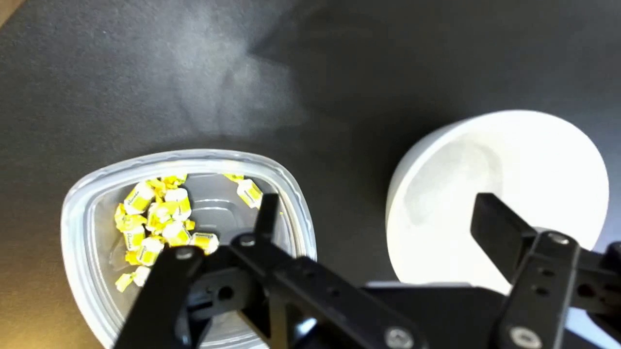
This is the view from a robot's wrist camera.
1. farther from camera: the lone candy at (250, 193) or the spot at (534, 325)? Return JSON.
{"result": "lone candy at (250, 193)"}
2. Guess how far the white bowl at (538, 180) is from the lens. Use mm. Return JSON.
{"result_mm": 319}
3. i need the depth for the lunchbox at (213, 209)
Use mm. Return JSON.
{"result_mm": 318}
